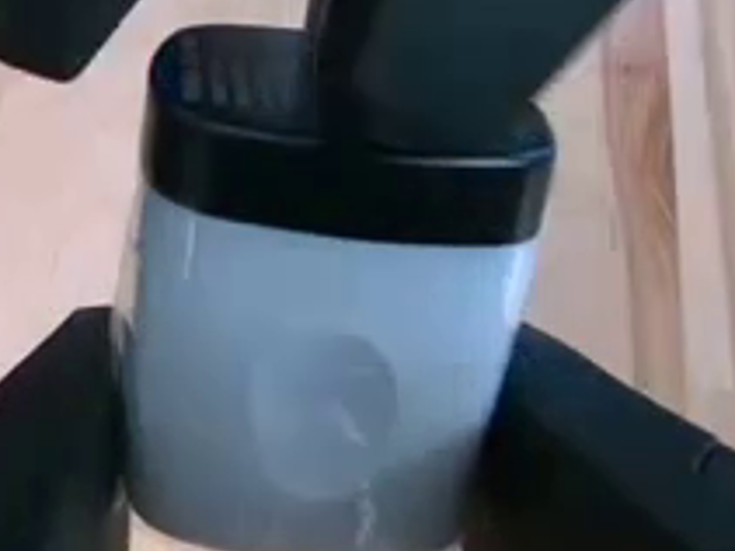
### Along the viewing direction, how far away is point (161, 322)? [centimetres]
That's 8 centimetres.

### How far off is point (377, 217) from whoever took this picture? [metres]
0.08 metres, roughly.

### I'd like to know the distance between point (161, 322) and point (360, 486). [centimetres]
Close to 2 centimetres.

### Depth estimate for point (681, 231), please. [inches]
Looks like 11 inches.

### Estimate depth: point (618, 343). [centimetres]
It's 26 centimetres away.

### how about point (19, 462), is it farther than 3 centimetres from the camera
Yes

